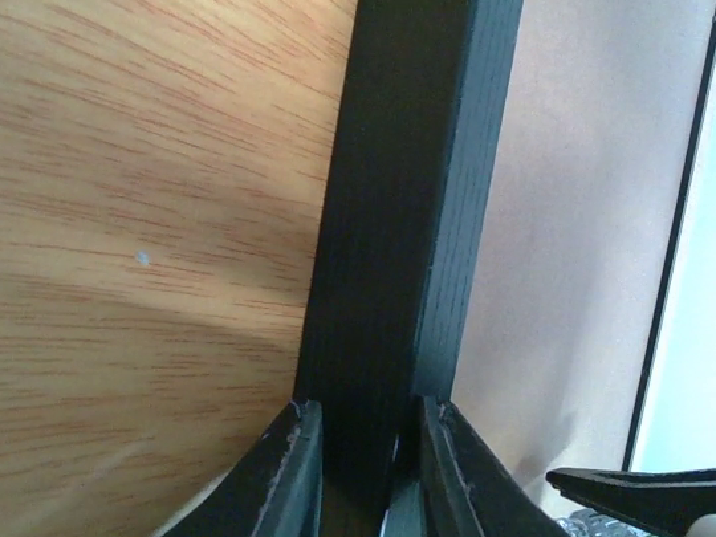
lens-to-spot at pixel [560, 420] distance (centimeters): 23
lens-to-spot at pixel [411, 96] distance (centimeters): 9
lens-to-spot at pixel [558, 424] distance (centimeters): 23
